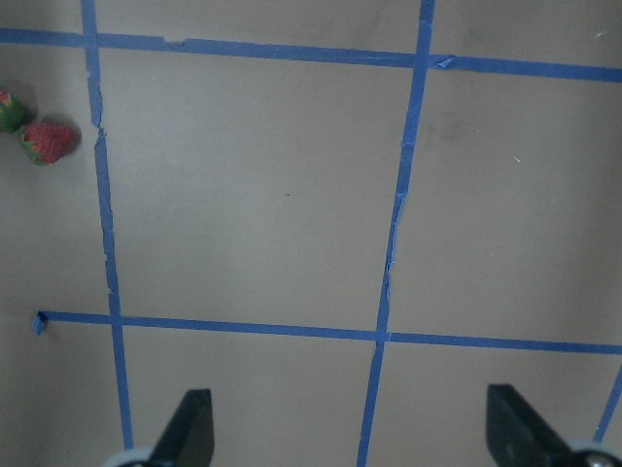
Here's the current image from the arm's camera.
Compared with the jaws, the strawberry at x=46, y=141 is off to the left.
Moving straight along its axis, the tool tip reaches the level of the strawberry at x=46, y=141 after 186 mm.
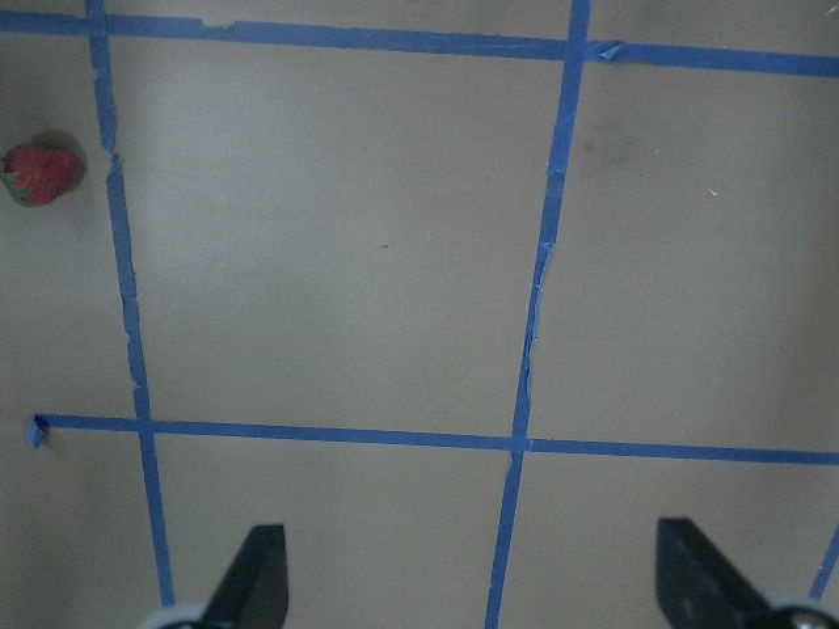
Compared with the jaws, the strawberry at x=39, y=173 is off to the left.
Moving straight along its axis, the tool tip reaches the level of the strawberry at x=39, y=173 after 165 mm.
